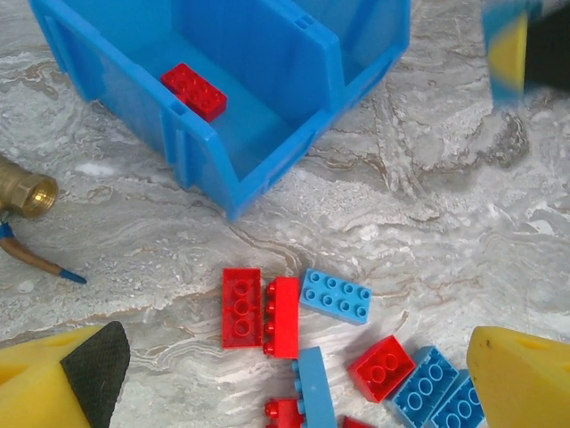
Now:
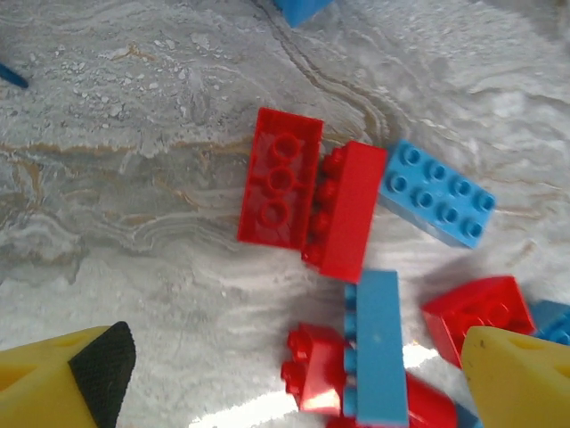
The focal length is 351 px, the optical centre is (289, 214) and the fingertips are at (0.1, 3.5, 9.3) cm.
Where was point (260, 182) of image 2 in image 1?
[230, 310]
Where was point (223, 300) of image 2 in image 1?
[219, 392]
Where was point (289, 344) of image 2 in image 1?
[266, 412]
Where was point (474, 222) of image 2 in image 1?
[360, 307]
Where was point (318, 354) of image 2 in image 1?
[282, 409]
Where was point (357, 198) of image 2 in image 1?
[287, 308]
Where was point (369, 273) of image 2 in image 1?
[302, 350]
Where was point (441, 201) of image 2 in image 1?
[338, 299]
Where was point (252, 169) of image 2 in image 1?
[225, 304]
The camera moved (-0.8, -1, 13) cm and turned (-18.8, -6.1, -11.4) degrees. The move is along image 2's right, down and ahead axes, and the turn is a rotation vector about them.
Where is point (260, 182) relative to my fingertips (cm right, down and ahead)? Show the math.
In image 1: (230, 310)
Lens distortion: small
Corrected for the turn = (230, 310) rotated by (18.8, 6.1, 11.4) degrees = (263, 183)
Disparity in x = 263 − 260 = 3 px, too small to triangulate
Depth ≈ 16.8 cm
Right of the camera = (x − centre x) × depth ÷ focal length = (260 − 289) × 16.8 ÷ 351 = -1.4 cm
Down from the camera = (y − centre y) × depth ÷ focal length = (182 − 214) × 16.8 ÷ 351 = -1.5 cm
From the fingertips = (right, down, depth) − fingertips = (-1.4, -1.5, 16.8) − (0.1, 3.5, 9.3) = (-1.5, -5.0, 7.5) cm
Between the fingers? no
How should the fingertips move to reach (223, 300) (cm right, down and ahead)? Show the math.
In image 1: (219, 392)
Lens distortion: small
Corrected for the turn = (219, 392) rotated by (18.8, 6.1, 11.4) degrees = (243, 251)
Disparity in y = 251 − 300 = -49 px
Pixels from centre = 251 − 214 = 37 px
Depth = (focal length × move down − pixels from centre × move ahead) ÷ disparity = (351 × (-1) − 37 × 13) ÷ (-49) = (-351 − 481) ÷ (-49) = -832 ÷ (-49) = 17.0 cm
Right of the camera = (x − centre x) × depth ÷ focal length = (223 − 289) × 17.0 ÷ 351 = -3.2 cm
Down from the camera = (y − centre y) × depth ÷ focal length = (300 − 214) × 17.0 ÷ 351 = 4.2 cm
From the fingertips = (right, down, depth) − fingertips = (-3.2, 4.2, 17.0) − (0.1, 3.5, 9.3) = (-3.3, 0.7, 7.7) cm
Between the fingers? no
